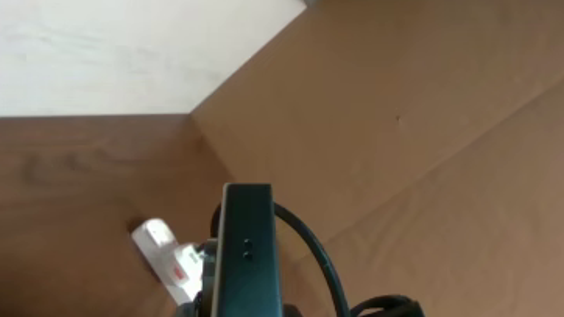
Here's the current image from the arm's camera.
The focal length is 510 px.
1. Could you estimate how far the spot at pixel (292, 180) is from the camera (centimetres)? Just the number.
109.3
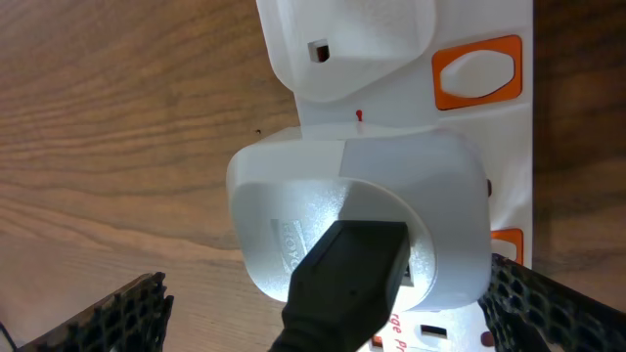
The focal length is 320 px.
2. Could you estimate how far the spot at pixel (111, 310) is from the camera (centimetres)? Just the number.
7.2
